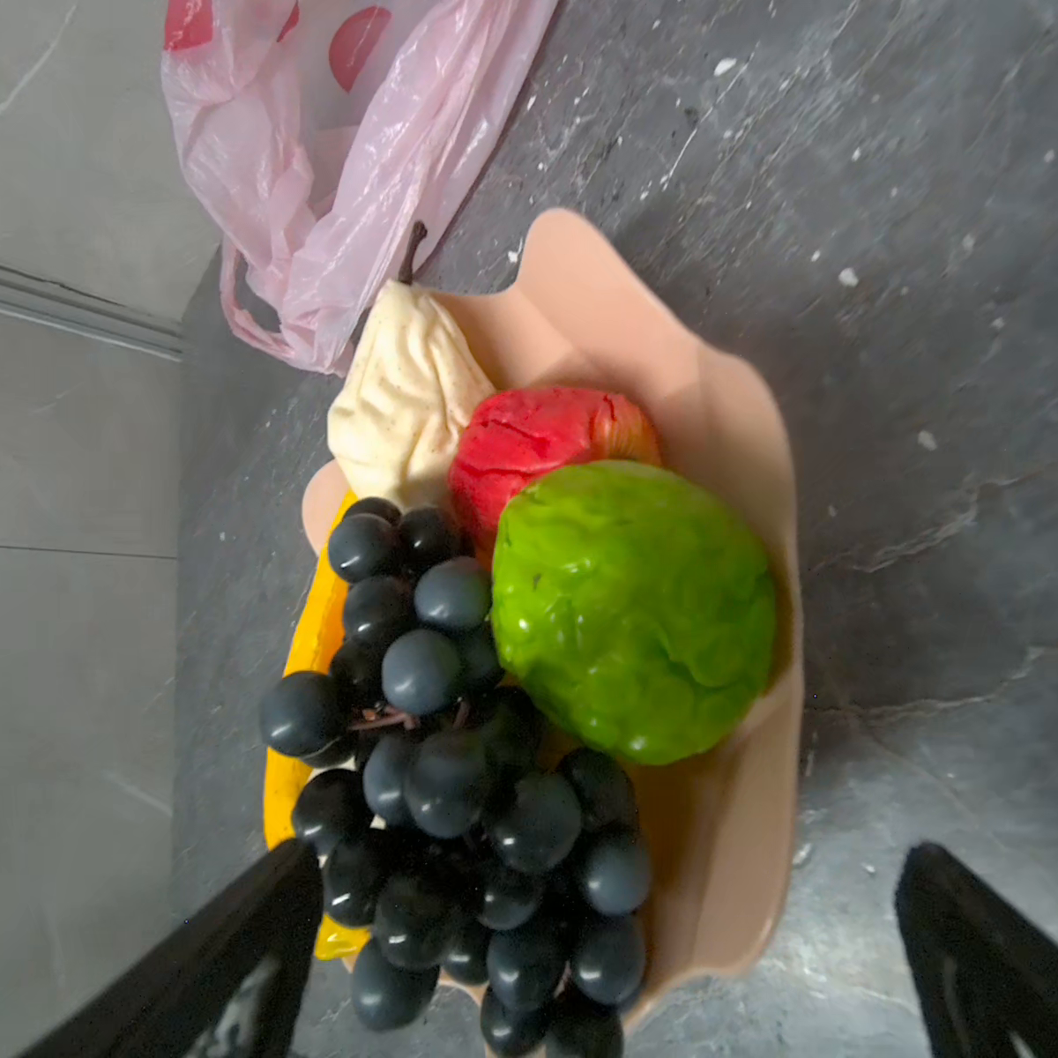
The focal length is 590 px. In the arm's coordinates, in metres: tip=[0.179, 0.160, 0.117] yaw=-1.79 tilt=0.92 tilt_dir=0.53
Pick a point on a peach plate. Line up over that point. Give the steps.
Peach plate: pixel (575, 328)
Spot straight below the gripper: (760, 797)
Offset right in the picture ≈ -0.068 m
Offset up in the picture ≈ 0.132 m
Picture right, in the arm's axes = (cos(yaw), sin(yaw)) = (cos(-1.79), sin(-1.79)) = (-0.217, -0.976)
Picture up, in the arm's axes = (-sin(yaw), cos(yaw)) = (0.976, -0.217)
Move = offset right × picture right + offset up × picture up = -0.068 × (-0.217, -0.976) + 0.132 × (0.976, -0.217) = (0.144, 0.038) m
New position = tip + move = (0.179, 0.160) + (0.144, 0.038) = (0.323, 0.198) m
Distance to move = √(0.144² + 0.038²) = 0.149 m
Lined up already (within 0.02 m)? 0.149 ≥ 0.02, so no
